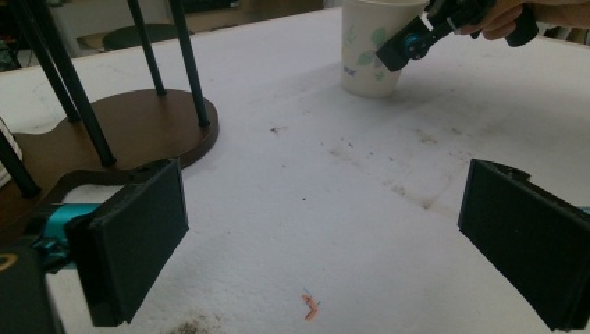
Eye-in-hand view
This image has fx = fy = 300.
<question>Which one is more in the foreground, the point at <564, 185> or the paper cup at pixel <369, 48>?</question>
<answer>The point at <564, 185></answer>
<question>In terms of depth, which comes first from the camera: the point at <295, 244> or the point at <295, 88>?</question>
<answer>The point at <295, 244></answer>
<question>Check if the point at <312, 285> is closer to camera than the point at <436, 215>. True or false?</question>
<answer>True</answer>
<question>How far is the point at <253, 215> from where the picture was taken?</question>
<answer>6.5 in</answer>
